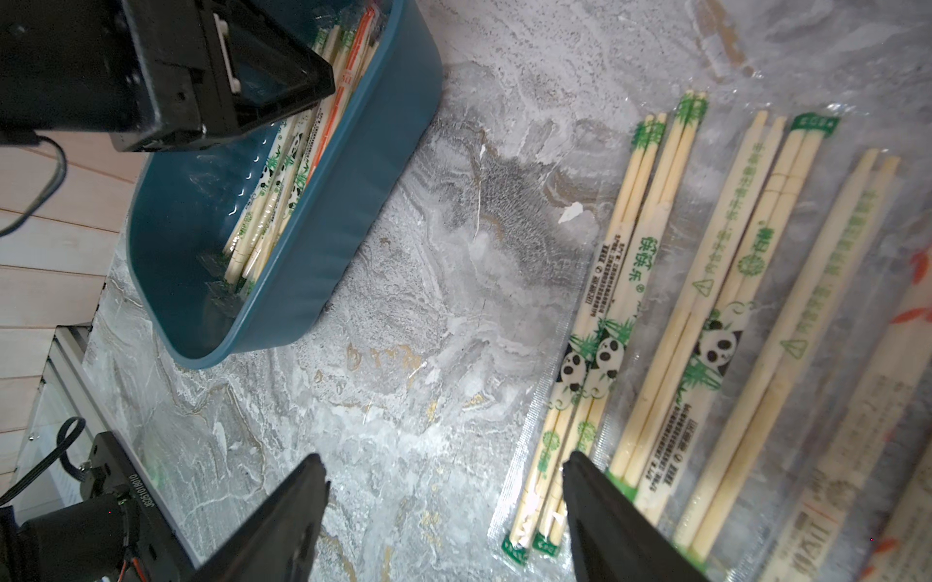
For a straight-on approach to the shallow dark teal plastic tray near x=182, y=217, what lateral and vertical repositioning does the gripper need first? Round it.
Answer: Roughly 21 centimeters left and 2 centimeters up.
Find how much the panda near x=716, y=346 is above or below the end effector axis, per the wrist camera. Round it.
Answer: It's 1 centimeter up.
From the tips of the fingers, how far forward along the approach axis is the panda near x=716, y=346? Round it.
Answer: The panda near x=716, y=346 is 4 centimeters ahead.
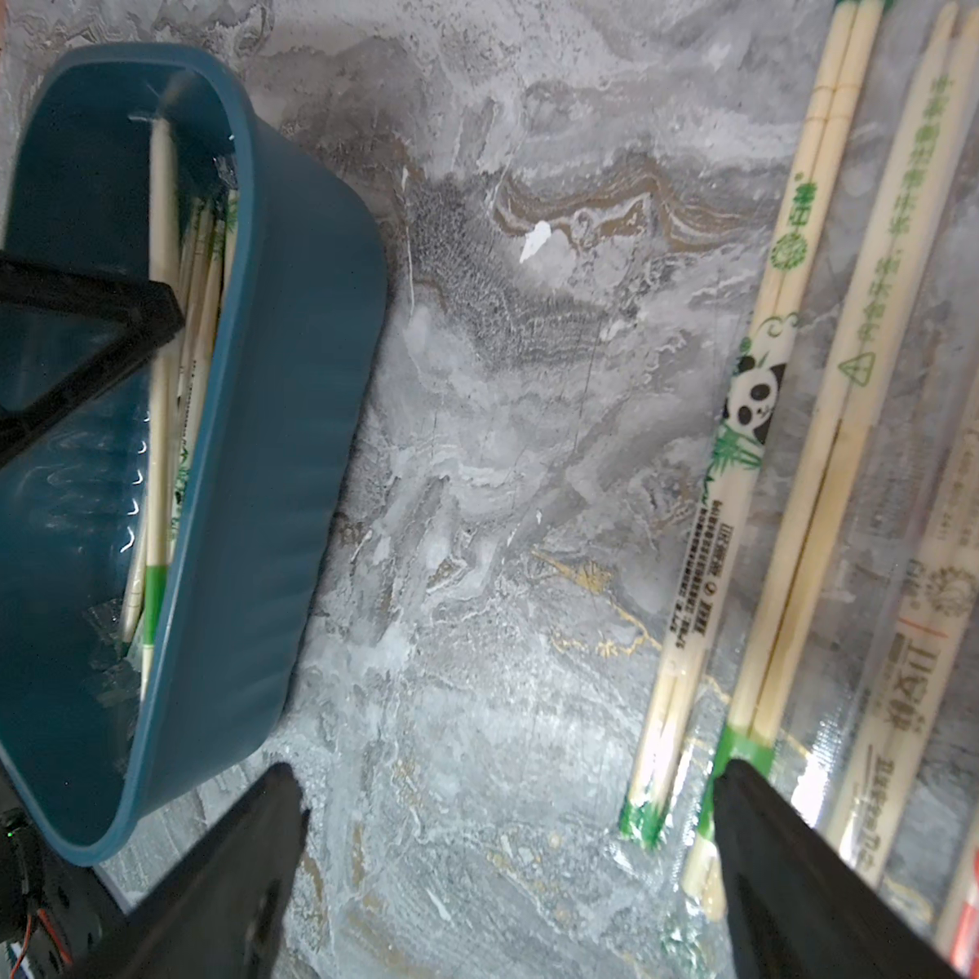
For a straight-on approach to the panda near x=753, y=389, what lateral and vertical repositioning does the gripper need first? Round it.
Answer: Roughly 6 centimeters right and 5 centimeters up.
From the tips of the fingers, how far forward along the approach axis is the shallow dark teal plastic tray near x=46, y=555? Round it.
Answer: The shallow dark teal plastic tray near x=46, y=555 is 15 centimeters ahead.
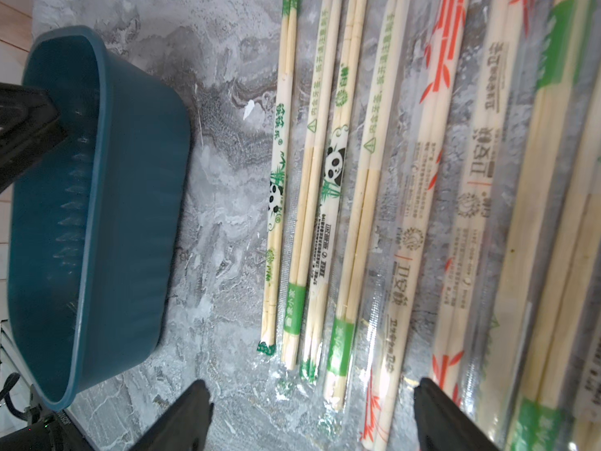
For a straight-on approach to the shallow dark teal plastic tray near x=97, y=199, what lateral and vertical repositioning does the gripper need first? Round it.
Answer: Roughly 13 centimeters left and 4 centimeters up.
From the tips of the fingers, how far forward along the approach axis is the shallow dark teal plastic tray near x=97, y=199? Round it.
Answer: The shallow dark teal plastic tray near x=97, y=199 is 9 centimeters ahead.
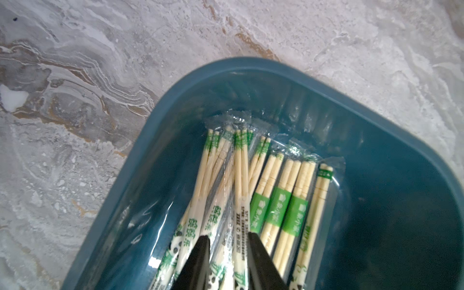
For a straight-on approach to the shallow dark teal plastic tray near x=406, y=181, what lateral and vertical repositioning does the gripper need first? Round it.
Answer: Roughly 10 centimeters right and 3 centimeters up.
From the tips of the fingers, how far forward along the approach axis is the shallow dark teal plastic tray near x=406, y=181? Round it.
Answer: The shallow dark teal plastic tray near x=406, y=181 is 1 centimeter ahead.
